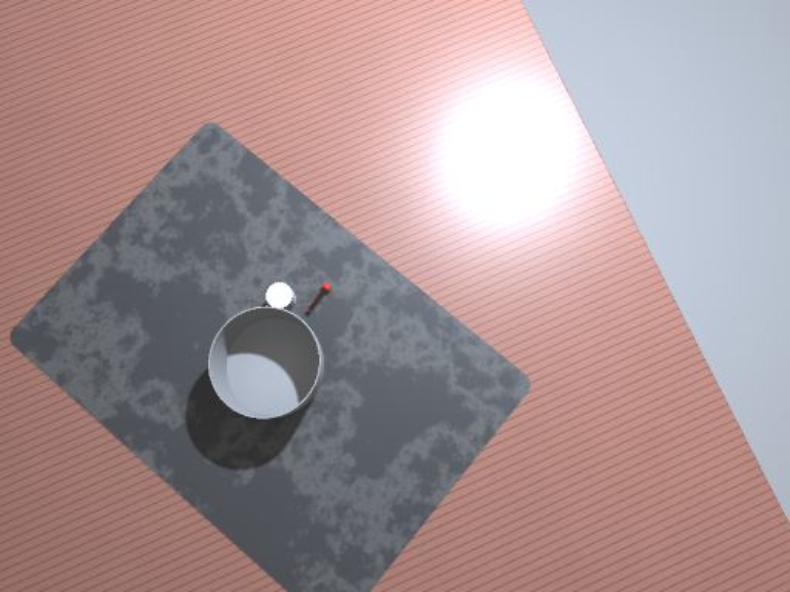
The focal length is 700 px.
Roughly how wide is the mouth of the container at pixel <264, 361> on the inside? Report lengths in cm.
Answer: 11.4
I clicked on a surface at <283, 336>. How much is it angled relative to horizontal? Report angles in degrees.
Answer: 0
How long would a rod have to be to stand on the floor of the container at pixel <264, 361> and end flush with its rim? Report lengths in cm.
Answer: 6.4
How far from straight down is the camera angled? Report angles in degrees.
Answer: 10
